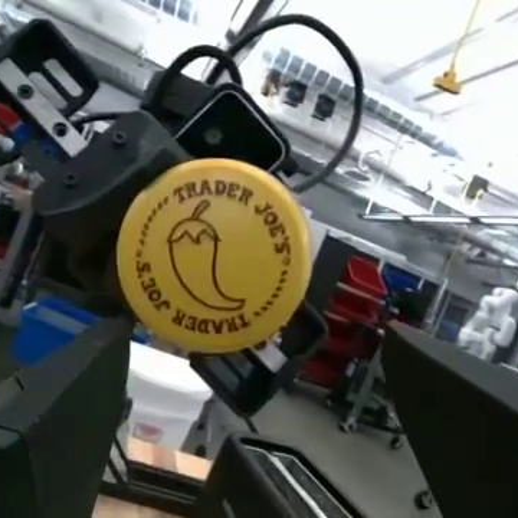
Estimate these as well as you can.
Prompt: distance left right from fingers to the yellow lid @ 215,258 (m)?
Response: 0.011 m to the left

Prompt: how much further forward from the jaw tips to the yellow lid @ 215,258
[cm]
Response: Around 1.2 cm

